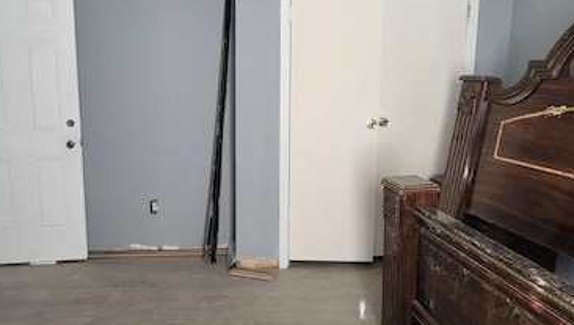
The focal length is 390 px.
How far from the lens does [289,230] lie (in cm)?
271

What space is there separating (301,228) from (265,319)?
709 mm

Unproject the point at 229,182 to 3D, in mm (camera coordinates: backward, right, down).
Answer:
(-2793, -433, 137)

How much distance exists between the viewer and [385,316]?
205cm

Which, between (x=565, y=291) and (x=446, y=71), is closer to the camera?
(x=565, y=291)

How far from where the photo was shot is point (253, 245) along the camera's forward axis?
267 centimetres

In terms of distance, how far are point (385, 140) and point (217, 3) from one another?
1457 millimetres

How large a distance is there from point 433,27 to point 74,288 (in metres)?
2.78

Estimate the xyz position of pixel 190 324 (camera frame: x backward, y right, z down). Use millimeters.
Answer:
(-2083, -526, 841)

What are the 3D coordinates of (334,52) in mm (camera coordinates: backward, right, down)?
(-2495, 285, -710)

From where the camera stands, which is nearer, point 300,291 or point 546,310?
point 546,310

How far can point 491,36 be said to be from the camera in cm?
262

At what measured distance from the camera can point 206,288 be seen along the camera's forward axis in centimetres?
243

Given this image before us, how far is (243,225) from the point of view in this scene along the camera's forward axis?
2.64 m

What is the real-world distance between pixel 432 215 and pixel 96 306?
1.82 m

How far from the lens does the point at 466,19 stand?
257 cm

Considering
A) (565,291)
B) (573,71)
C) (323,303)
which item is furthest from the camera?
(323,303)

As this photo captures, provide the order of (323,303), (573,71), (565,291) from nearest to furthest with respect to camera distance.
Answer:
(565,291) → (573,71) → (323,303)

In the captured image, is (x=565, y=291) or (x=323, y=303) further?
(x=323, y=303)

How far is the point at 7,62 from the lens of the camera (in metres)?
2.18

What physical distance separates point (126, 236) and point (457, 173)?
218 cm

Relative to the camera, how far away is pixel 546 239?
1.68 metres

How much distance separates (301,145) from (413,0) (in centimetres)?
114
